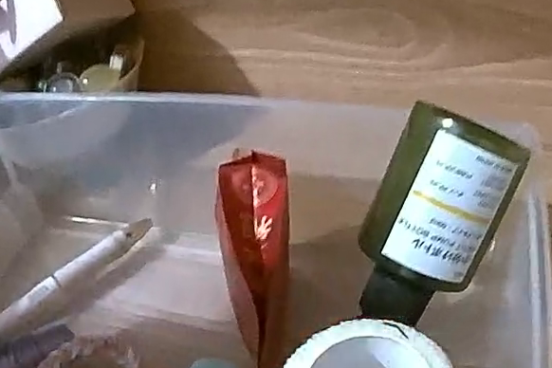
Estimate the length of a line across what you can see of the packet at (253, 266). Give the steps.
True size ≈ 2.1 cm
Endpoints: (225, 266), (289, 266)
Apparent size = 289 − 225 = 64 px
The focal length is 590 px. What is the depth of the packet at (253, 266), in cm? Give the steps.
Depth = focal length × true size / apparent size = 590 × 2.1 / 64 = 19.4 cm
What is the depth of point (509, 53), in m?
0.29
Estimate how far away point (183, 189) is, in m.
0.25
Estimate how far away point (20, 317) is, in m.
0.22
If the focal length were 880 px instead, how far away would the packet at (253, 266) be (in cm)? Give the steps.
Depth = focal length × true size / apparent size = 880 × 2.1 / 64 = 28.9 cm
